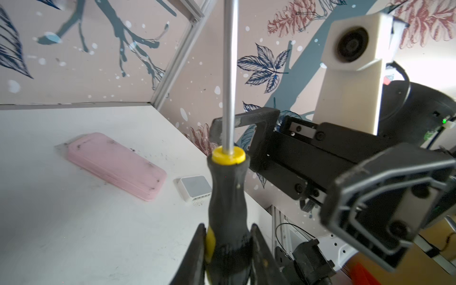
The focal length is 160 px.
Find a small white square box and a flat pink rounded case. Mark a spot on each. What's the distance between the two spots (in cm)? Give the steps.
Small white square box: pixel (194, 187), depth ≈ 47.9 cm
Flat pink rounded case: pixel (116, 165), depth ≈ 36.0 cm
Difference across the image ≈ 17.2 cm
Depth difference = 47.9 - 36.0 = 11.9 cm
Straight-line distance = sqrt(difference across the image^2 + depth difference^2) = sqrt(17.2^2 + 11.9^2) = 20.9 cm
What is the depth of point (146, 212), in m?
0.355
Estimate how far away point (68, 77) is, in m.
0.437
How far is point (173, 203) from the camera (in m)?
0.417
